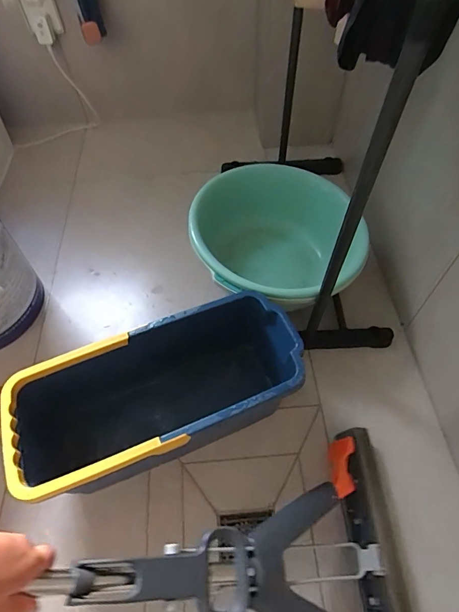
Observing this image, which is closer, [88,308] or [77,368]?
[77,368]

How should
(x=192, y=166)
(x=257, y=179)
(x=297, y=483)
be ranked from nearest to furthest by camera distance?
(x=297, y=483)
(x=257, y=179)
(x=192, y=166)

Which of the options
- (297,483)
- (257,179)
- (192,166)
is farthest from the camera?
(192,166)

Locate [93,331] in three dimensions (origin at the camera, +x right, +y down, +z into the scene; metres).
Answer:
(-0.328, 0.061, 0.910)

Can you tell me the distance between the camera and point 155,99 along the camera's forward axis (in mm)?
1291

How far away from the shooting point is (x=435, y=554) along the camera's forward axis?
0.665m

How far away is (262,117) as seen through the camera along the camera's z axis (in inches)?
45.85

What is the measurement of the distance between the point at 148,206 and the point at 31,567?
979 mm

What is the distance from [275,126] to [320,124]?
5.90 inches

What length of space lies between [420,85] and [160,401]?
75.7cm

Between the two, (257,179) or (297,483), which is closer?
(297,483)

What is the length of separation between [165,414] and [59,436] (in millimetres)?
197

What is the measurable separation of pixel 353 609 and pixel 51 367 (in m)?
0.596

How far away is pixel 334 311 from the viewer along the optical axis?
807 millimetres

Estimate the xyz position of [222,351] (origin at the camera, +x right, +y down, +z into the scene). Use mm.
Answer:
(-14, 88, 736)

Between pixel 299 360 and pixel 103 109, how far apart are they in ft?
3.992

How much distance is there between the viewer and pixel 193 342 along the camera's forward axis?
739 mm

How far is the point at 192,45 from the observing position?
109.0 cm

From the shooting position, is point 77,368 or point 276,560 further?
point 77,368

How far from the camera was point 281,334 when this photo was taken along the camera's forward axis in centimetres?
68.2

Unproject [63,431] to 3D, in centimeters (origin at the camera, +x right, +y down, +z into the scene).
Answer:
(-31.2, 23.6, 71.2)

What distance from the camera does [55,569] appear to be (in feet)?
1.230

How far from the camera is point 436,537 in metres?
0.676
